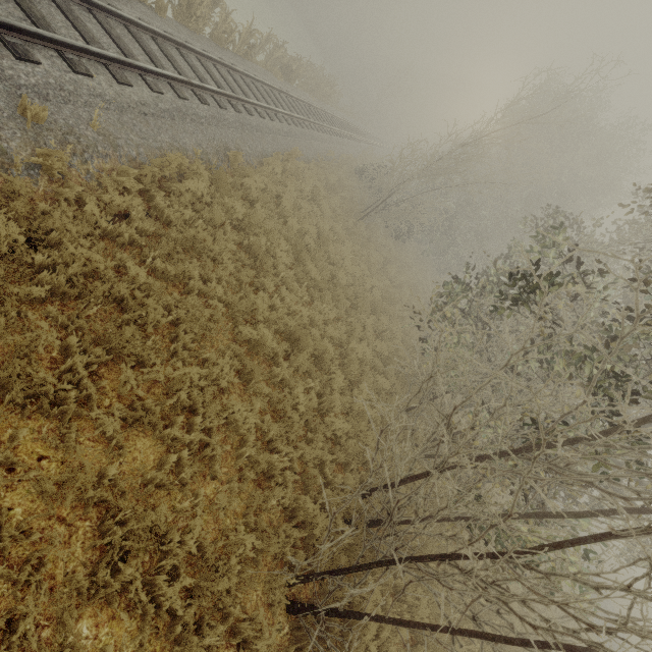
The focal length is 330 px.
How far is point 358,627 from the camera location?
5152 mm

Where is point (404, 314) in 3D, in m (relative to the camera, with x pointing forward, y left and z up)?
(16.78, -4.06, 0.60)

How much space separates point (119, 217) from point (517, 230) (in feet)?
82.3

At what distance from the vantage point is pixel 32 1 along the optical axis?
5.91m

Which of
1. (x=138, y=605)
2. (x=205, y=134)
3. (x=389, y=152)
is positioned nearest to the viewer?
(x=138, y=605)

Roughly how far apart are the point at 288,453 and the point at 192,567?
7.99 feet

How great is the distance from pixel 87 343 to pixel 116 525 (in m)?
2.27

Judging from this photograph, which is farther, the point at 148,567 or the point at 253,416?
the point at 253,416

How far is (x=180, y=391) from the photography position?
4.97m

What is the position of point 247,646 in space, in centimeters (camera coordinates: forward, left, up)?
(420, 102, -413)

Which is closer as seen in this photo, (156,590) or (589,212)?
(156,590)

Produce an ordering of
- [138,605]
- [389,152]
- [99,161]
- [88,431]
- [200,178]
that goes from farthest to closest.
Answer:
[389,152] > [200,178] > [99,161] > [88,431] > [138,605]

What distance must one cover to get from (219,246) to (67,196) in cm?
296

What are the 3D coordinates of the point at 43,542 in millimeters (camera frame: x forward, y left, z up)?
(3371, 2923, -2239)

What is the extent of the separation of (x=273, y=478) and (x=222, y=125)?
398 inches

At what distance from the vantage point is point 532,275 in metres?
5.38

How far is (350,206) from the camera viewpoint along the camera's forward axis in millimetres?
18312

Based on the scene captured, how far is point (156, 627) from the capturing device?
3742 mm

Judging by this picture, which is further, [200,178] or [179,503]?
[200,178]

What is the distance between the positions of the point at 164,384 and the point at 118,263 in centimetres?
223

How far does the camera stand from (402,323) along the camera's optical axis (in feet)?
50.9

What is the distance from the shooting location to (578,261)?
635 centimetres

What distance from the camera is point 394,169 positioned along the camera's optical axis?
16.2 meters
